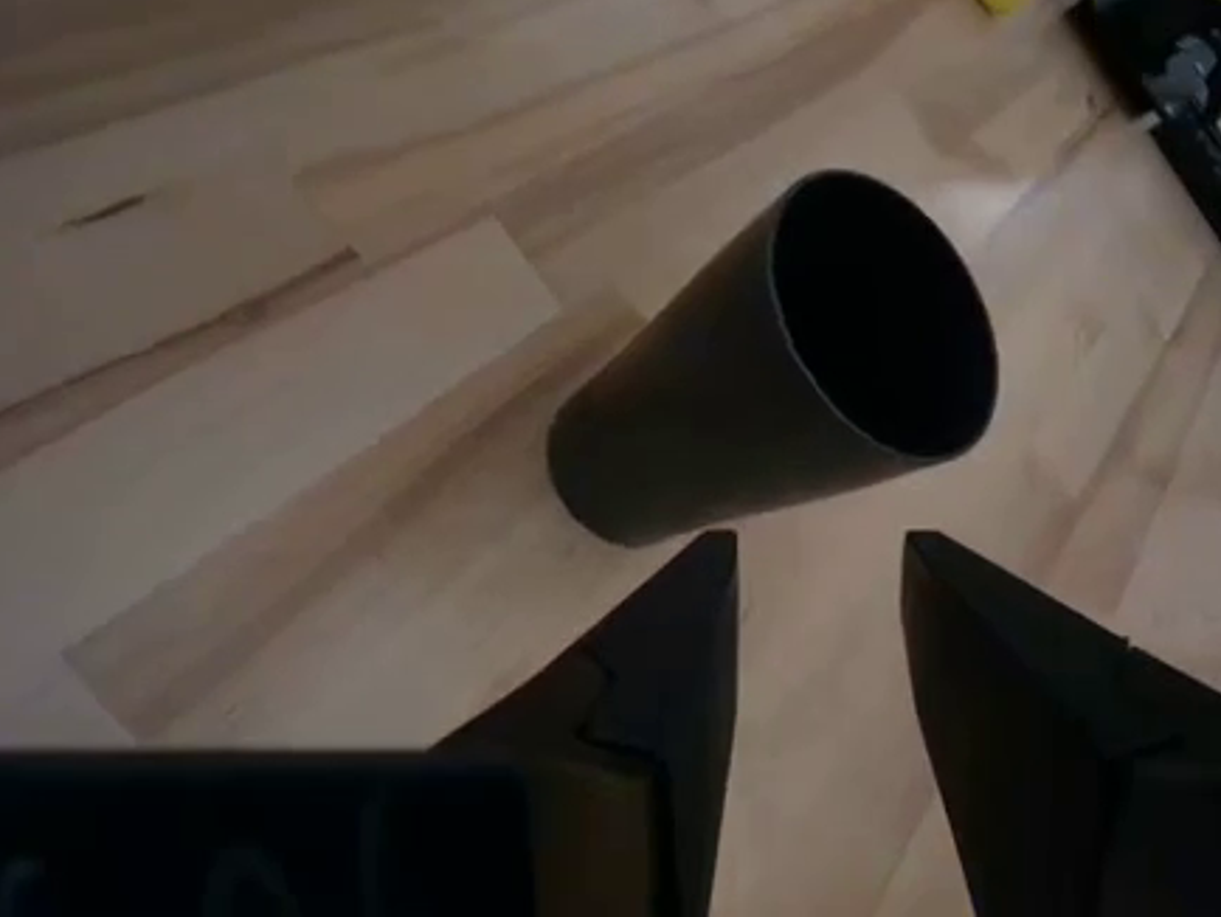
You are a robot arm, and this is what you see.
Operator: Planning a pinch grasp: is the upright black cup narrower than the 10 cm finger gap?
(A) No
(B) Yes
Robot: B
Operator: How far does the upright black cup lie from the point of view of this shot?
(A) 30 cm
(B) 44 cm
(C) 20 cm
Robot: C
